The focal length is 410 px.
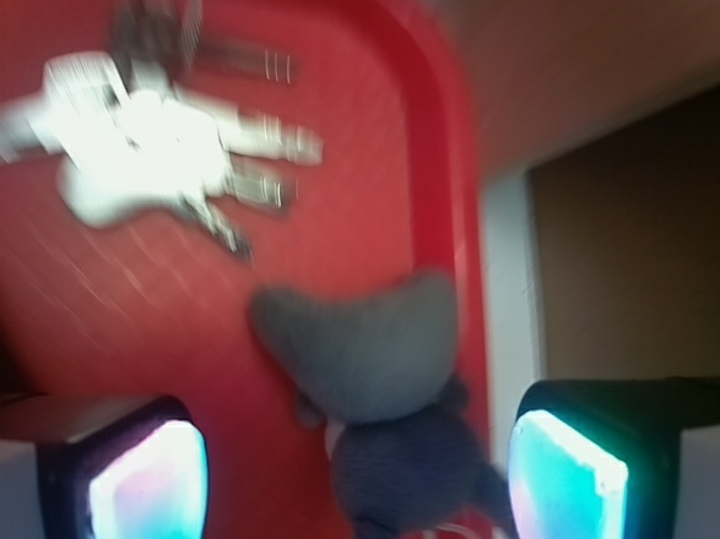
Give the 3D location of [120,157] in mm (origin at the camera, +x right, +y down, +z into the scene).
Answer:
(-66, -31, 107)

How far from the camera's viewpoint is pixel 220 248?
118mm

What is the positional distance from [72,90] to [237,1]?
0.059 m

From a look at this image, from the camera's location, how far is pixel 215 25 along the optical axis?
0.122m

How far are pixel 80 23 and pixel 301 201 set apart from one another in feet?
0.267

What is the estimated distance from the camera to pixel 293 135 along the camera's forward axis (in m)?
0.131

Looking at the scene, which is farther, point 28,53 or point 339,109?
point 339,109

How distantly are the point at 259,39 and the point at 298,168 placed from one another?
0.044 meters

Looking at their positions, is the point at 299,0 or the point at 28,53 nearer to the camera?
the point at 28,53

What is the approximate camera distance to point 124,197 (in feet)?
0.349

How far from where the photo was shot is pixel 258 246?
0.403 feet

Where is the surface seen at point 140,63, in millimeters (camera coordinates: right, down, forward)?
(-63, -60, 111)

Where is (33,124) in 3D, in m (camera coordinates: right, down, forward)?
(-0.086, -0.039, 0.097)

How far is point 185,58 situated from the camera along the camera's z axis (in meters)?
0.117

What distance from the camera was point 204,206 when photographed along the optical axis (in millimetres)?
116

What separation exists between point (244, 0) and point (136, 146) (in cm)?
6.2

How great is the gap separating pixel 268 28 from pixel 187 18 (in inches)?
1.02

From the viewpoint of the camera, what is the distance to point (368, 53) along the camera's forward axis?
5.81 inches

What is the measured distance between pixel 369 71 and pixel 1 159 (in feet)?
0.388

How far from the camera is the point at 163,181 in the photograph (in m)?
0.111
